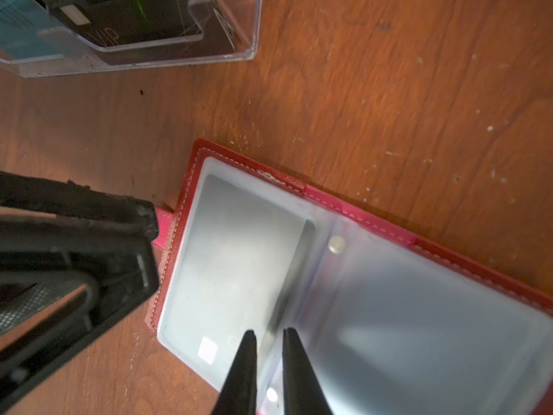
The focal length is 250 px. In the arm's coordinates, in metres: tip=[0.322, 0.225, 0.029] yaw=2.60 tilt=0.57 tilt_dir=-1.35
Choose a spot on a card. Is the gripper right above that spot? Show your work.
Card: at (243, 254)
Going straight down, the gripper lands at: (277, 328)
Error right in the picture ≈ -0.016 m
Error up in the picture ≈ 0.027 m
Picture right, in the arm's axes = (cos(yaw), sin(yaw)) = (cos(2.60), sin(2.60)) = (-0.857, 0.516)
Picture up, in the arm's axes = (-sin(yaw), cos(yaw)) = (-0.516, -0.857)
Move = error right × picture right + error up × picture up = -0.016 × (-0.857, 0.516) + 0.027 × (-0.516, -0.857) = (0.000, -0.031) m
New position = tip + move = (0.322, 0.225) + (0.000, -0.031) = (0.322, 0.194) m
Length of the move = √(0.000² + (-0.031)²) = 0.031 m
Lined up (within 0.02 m)? 0.031 ≥ 0.02, so no
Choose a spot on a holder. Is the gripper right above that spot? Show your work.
Holder: at (467, 269)
Going straight down, the gripper lands at: (277, 328)
Error right in the picture ≈ 0.064 m
Error up in the picture ≈ 0.031 m
Picture right, in the arm's axes = (cos(yaw), sin(yaw)) = (cos(2.60), sin(2.60)) = (-0.857, 0.516)
Picture up, in the arm's axes = (-sin(yaw), cos(yaw)) = (-0.516, -0.857)
Move = error right × picture right + error up × picture up = 0.064 × (-0.857, 0.516) + 0.031 × (-0.516, -0.857) = (-0.071, 0.006) m
New position = tip + move = (0.322, 0.225) + (-0.071, 0.006) = (0.251, 0.231) m
Length of the move = √((-0.071)² + 0.006²) = 0.071 m
Lined up (within 0.02 m)? 0.071 ≥ 0.02, so no
